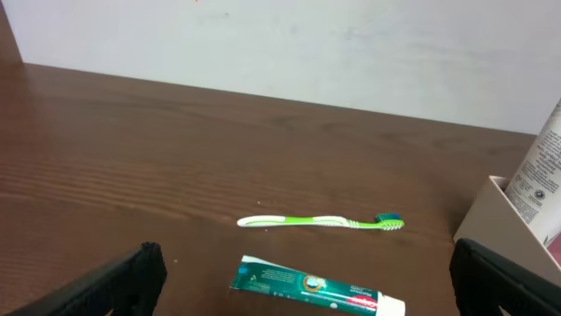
The horizontal and vertical correction to target the toothpaste tube at (313, 289) is 1.1 centimetres to the right and 14.3 centimetres down.
The forward offset of the toothpaste tube at (313, 289) from the gripper's fingertips along the gripper's pointing direction is 10.3 centimetres.
